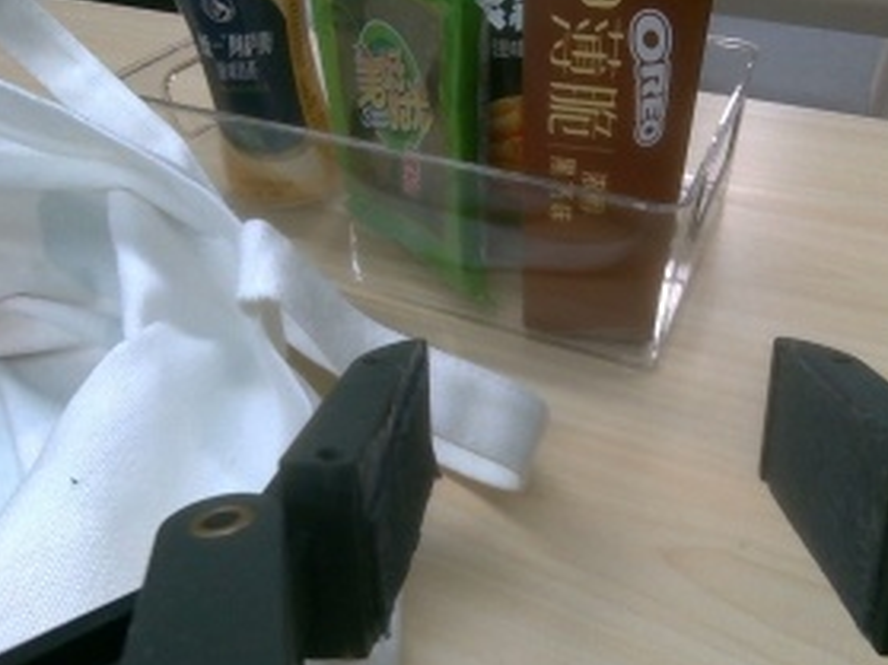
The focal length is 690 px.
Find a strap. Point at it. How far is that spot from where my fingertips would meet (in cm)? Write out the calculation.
Where the fingertips would meet: at (592, 386), depth ≈ 11.2 cm
Strap: at (93, 90), depth ≈ 28.0 cm
Forward = object depth − fingertip depth = 28.0 − 11.2 = 16.8 cm
Right of the fingertips ≈ -19.0 cm
Down from the fingertips ≈ -11.1 cm
Total distance = √(forward² + right² + down²) = √(16.8² + (-19.0)² + (-11.1)²) = 27.7 cm
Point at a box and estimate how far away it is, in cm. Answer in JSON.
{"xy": [370, 265], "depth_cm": 31.7}
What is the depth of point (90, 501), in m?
0.140
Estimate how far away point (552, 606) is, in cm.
21.0
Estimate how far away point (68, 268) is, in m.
0.276
